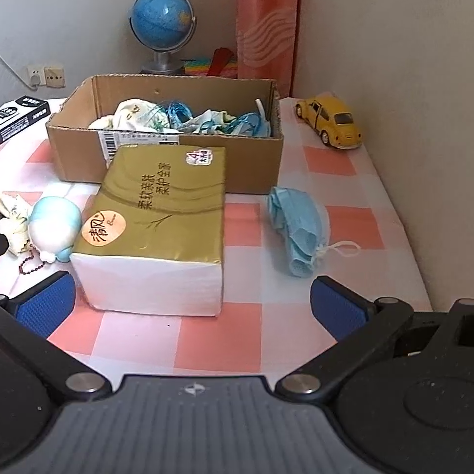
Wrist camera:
In the image, to move the yellow toy car at (325, 113) to the box at (148, 248), is the direction down or up?
Down.

Against the small blue desk globe at (161, 15) as a reference, what is the depth of the box at (148, 248) relative to the camera? Answer farther or closer.
Closer.

Using the yellow toy car at (325, 113) as the anchor, say whether the small blue desk globe at (161, 15) is right or left of it in the image.
Left.

Looking at this image, is the box at (148, 248) too wide for a gripper whose fingers open to 5cm? Return a boolean.
True

Which way must the yellow toy car at (325, 113) move to reach the box at (148, 248), left or right?
Left.

